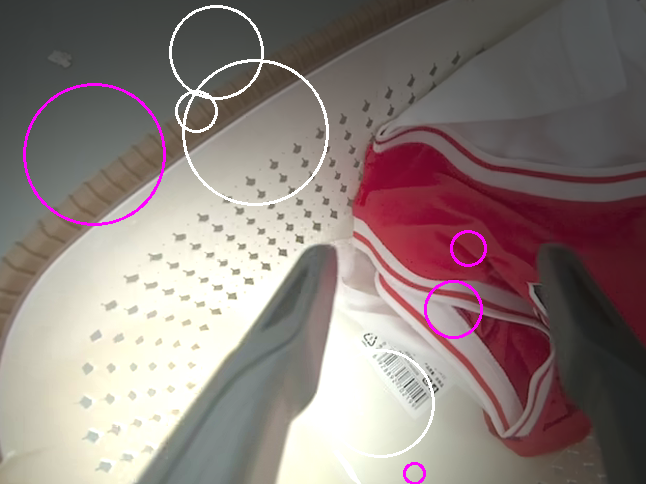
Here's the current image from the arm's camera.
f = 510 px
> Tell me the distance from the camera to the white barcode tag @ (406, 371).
It's about 0.285 m away.
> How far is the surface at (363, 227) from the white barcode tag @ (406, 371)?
Roughly 0.085 m in a straight line.
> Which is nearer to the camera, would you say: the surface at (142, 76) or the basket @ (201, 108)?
Pretty sure it's the basket @ (201, 108).
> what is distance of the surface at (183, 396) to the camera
It's about 0.277 m away.
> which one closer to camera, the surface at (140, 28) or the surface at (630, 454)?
That's the surface at (630, 454).
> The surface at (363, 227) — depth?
Maybe 0.268 m.
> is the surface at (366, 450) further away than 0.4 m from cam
no
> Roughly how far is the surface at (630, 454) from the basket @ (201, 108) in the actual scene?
approx 0.161 m
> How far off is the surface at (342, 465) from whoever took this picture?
It's roughly 0.287 m from the lens.
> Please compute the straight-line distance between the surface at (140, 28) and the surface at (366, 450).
Around 0.306 m, point to point.
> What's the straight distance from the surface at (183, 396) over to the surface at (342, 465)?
It's about 0.091 m.
